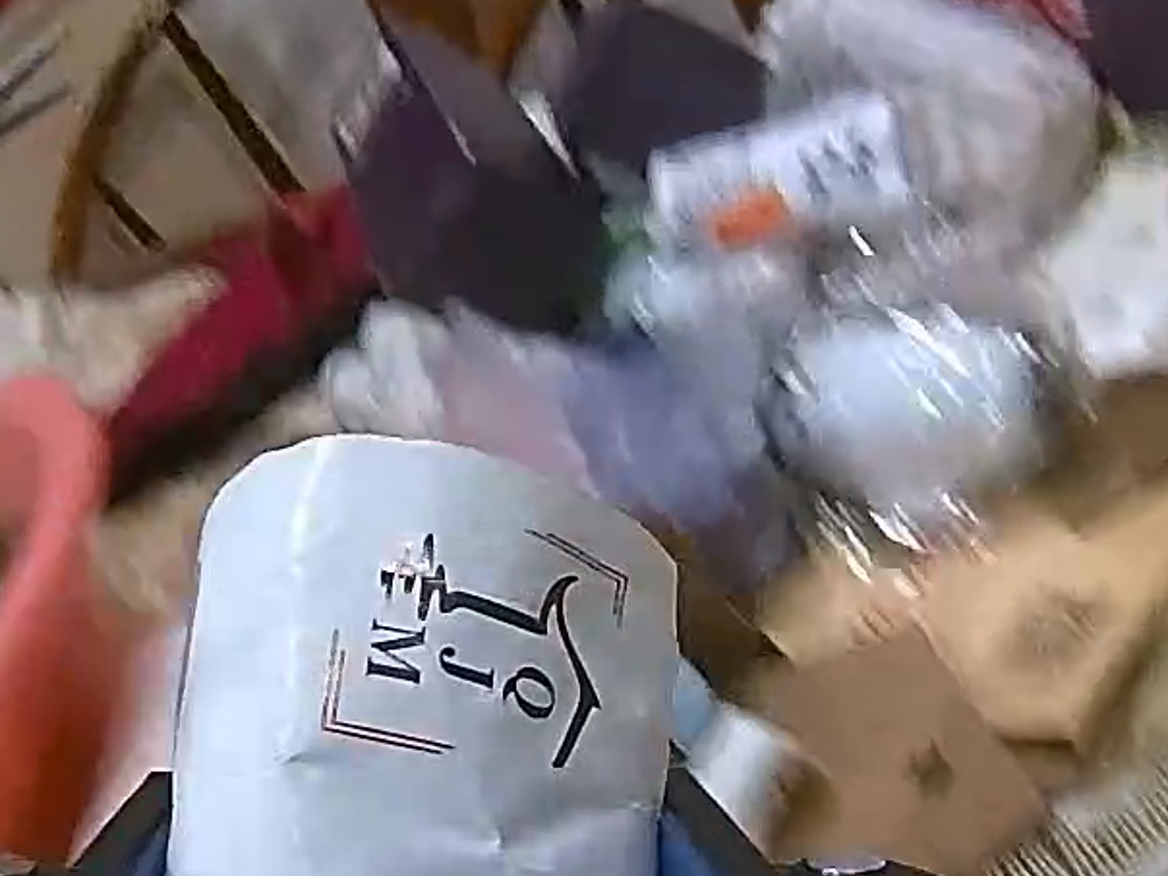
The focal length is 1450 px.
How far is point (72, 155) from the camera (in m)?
1.521
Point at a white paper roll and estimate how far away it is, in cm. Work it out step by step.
Position in the image: (434, 753)
Opposite edges: (173, 819), (658, 822)
Span in pixels = √((658 - 173)² + (822 - 819)²) = 485 px
Actual span ≈ 4.0 cm
Distance from the camera = focal length · actual span / span in pixels = 1450 · 4.0 / 485 = 12.0 cm
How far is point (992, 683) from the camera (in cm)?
30.3
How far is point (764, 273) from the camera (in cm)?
40.8
